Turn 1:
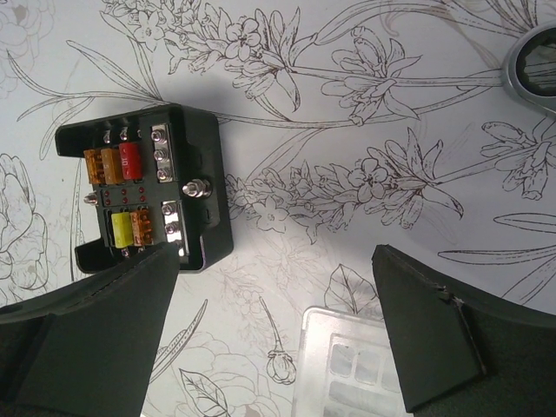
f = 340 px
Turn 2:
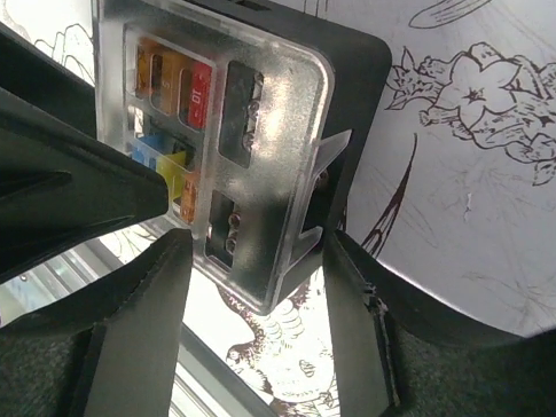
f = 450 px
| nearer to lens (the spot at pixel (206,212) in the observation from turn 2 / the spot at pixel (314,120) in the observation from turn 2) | the spot at pixel (314,120) in the observation from turn 2 |
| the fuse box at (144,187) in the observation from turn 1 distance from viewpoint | 18.6 cm |
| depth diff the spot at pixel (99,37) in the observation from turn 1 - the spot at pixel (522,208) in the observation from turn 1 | 5.9 cm |
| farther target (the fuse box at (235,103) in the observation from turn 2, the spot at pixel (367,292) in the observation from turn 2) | the fuse box at (235,103) in the observation from turn 2 |
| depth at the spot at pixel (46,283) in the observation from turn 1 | 25.9 cm |
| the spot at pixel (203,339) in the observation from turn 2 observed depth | 23.8 cm |
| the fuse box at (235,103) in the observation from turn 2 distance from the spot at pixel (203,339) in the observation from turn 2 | 15.6 cm |
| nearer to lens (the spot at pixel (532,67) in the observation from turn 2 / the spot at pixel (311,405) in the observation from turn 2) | the spot at pixel (532,67) in the observation from turn 2 |
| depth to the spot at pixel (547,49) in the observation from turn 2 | 10.2 cm |
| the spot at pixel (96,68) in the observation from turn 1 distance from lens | 21.6 cm |
